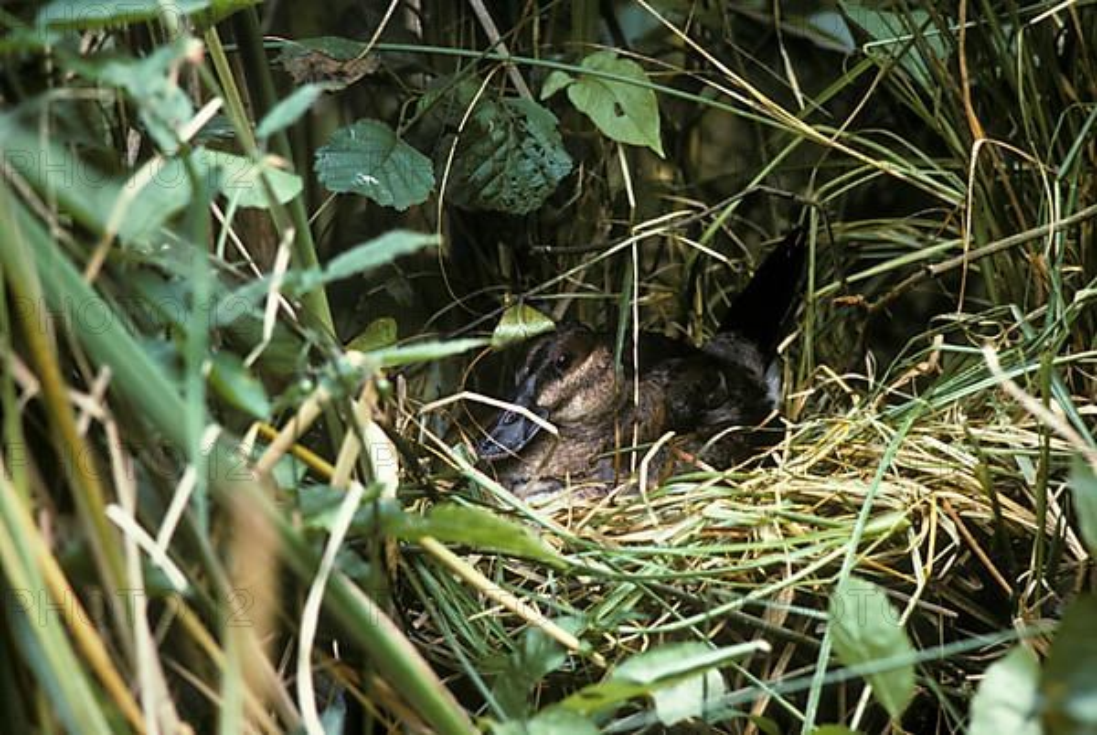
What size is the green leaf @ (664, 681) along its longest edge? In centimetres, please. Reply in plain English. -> 8.9 centimetres or so.
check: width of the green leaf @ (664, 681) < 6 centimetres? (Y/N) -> Y
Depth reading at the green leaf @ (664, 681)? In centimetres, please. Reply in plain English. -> About 104.6 centimetres.
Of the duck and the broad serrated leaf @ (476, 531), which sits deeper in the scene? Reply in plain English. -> The duck is farther.
